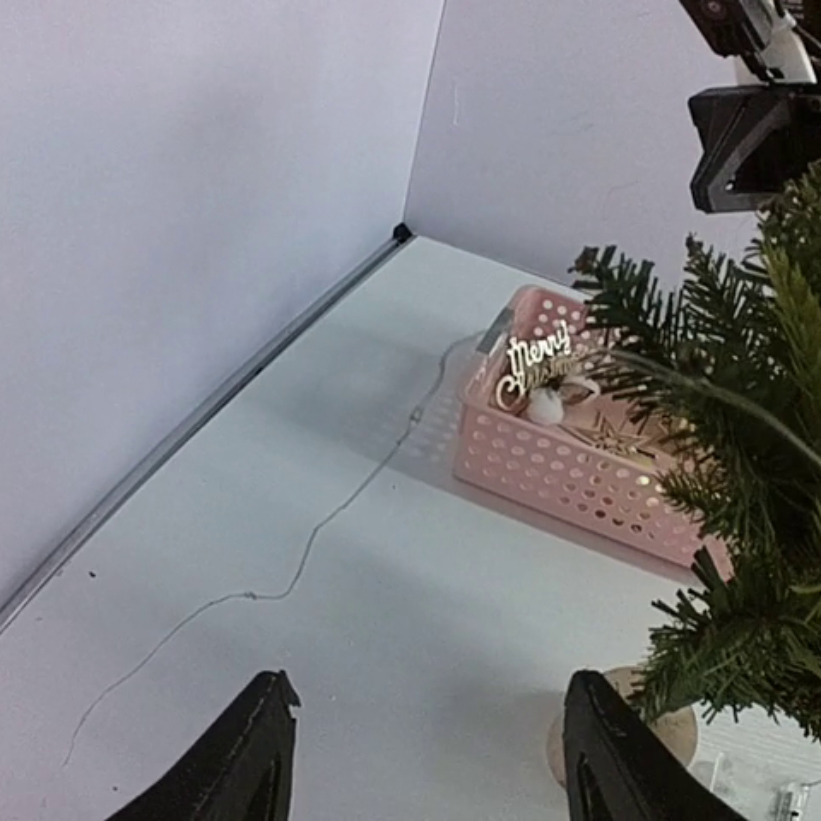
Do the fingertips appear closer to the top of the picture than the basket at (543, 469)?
no

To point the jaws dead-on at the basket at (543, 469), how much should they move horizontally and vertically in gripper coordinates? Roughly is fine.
right by 8cm and down by 13cm

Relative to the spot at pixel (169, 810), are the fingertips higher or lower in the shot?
higher

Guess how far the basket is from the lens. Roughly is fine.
approximately 41cm

